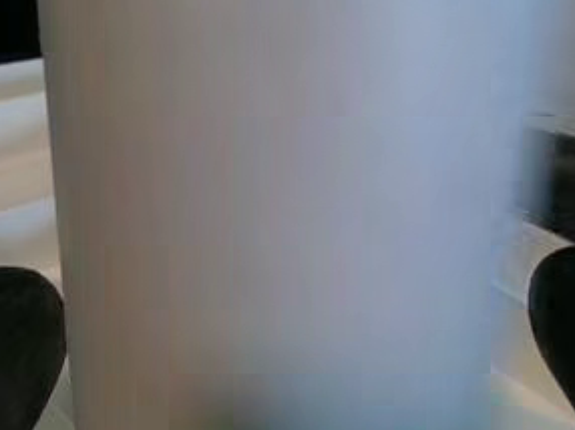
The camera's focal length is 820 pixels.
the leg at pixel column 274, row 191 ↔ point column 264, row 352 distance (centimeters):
1.6
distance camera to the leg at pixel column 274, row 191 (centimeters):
7.6
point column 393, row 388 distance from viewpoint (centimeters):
8.2
